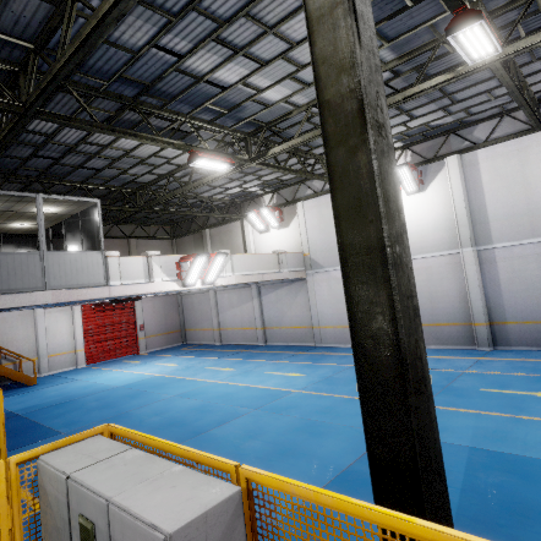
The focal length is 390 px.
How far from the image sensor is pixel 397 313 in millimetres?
3014

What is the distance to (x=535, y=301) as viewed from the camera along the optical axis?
1567cm

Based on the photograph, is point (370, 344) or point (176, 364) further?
point (176, 364)

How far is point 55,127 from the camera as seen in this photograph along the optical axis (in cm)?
1142

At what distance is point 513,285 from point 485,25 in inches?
454

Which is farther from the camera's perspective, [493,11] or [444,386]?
[444,386]

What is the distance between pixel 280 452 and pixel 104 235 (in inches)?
831

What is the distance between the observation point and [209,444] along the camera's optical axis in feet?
30.5

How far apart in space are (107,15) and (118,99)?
4.66 meters

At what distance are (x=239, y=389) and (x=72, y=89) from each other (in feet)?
35.2

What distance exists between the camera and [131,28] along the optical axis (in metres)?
7.75

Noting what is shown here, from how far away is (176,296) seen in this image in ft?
96.3

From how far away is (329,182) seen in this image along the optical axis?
130 inches

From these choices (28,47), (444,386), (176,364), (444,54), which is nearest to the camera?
(28,47)

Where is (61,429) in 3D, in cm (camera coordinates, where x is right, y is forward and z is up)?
(-635, 1148, -478)

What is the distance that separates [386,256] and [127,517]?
250cm

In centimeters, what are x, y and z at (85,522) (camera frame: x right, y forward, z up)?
(-137, 283, -185)

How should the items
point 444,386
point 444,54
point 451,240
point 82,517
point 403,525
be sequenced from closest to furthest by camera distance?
point 403,525 < point 82,517 < point 444,54 < point 444,386 < point 451,240

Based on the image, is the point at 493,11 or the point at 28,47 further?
the point at 493,11

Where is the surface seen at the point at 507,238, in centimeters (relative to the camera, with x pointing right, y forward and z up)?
(906, 1609, 130)

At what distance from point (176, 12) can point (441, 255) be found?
14.3 metres

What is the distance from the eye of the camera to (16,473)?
3.45 m

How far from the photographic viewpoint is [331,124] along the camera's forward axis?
10.7 ft
